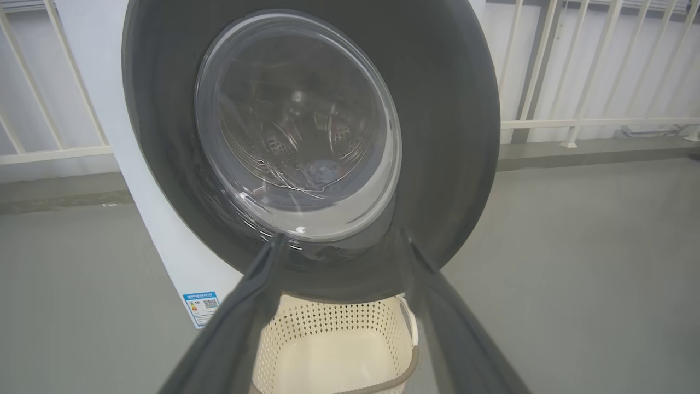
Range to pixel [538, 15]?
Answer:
1.189 m
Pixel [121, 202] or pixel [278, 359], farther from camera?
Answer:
Pixel [121, 202]
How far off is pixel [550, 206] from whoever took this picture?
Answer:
1.071 m
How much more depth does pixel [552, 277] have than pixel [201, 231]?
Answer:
0.291 m
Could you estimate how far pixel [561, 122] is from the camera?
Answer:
1.446 m
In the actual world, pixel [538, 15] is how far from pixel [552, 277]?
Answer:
1.197 m
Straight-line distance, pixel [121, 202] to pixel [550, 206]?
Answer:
1.707 m
